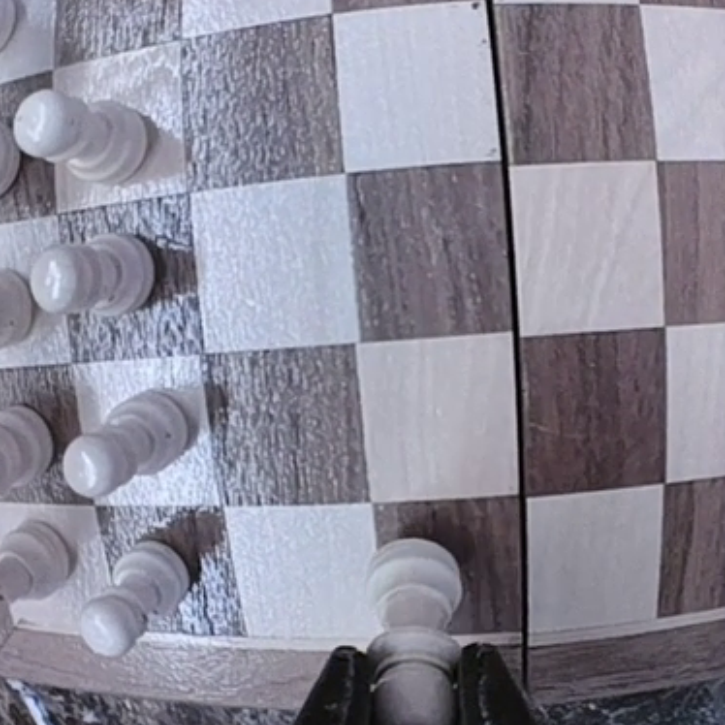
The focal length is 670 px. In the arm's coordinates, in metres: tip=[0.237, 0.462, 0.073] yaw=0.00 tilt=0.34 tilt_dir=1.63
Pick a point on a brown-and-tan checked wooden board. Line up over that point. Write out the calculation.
Brown-and-tan checked wooden board: pixel (586, 210)
Going straight down, the gripper lands at: (413, 674)
Error right in the image ≈ 0.031 m
Error up in the image ≈ 0.072 m
Image right, in the arm's axes = (cos(yaw), sin(yaw)) = (cos(0.00), sin(0.00)) = (1.000, 0.000)
Image up, in the arm's axes = (-sin(yaw), cos(yaw)) = (0.000, 1.000)
Move = error right × image right + error up × image up = 0.031 × (1.000, 0.000) + 0.072 × (0.000, 1.000) = (0.031, 0.072) m
Target = tip + move = (0.237, 0.462) + (0.031, 0.072) = (0.268, 0.534) m
Distance to move = √(0.031² + 0.072²) = 0.078 m
Already lined up (within 0.02 m)? 0.078 ≥ 0.02, so no
